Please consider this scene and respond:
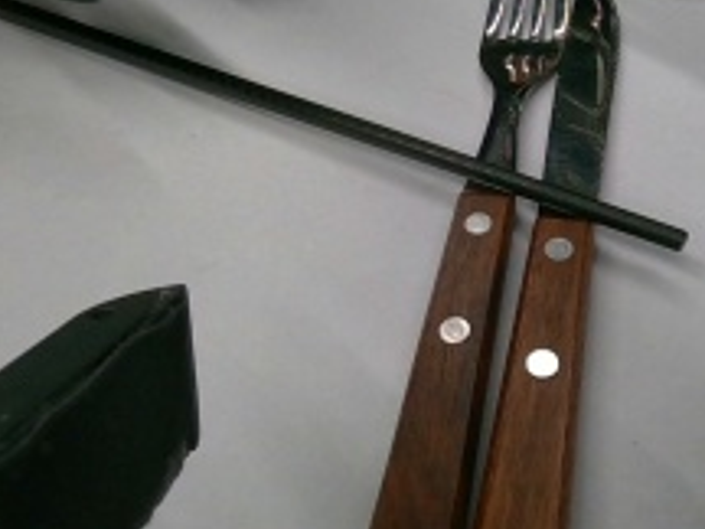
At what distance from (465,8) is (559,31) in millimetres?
34

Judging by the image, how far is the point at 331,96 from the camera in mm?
199

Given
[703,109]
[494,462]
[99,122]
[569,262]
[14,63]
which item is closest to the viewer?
[494,462]

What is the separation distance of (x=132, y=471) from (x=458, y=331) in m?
0.073

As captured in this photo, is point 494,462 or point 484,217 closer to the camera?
point 494,462

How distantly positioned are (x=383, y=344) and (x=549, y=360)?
0.037 meters

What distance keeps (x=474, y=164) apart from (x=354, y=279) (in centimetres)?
3.8

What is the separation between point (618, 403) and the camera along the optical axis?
12.8cm

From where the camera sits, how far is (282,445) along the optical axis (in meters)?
0.140

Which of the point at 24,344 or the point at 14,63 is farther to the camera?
the point at 14,63

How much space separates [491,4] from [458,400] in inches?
5.10

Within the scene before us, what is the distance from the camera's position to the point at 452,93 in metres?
0.190

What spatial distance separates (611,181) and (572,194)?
0.018 metres

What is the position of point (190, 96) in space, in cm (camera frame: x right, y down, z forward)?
(-4.5, -4.8, 21.3)

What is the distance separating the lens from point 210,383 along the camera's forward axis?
15.2 cm

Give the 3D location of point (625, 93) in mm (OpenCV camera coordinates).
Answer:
(71, -45, 177)

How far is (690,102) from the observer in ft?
0.556

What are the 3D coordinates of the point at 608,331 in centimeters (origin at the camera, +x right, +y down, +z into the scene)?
(5.2, 1.4, 13.8)

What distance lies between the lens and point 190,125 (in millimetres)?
204

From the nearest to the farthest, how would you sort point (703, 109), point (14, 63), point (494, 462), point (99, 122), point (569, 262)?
1. point (494, 462)
2. point (569, 262)
3. point (703, 109)
4. point (99, 122)
5. point (14, 63)

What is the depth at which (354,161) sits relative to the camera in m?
0.182

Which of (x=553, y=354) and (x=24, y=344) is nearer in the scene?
(x=553, y=354)

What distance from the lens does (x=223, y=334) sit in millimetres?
159
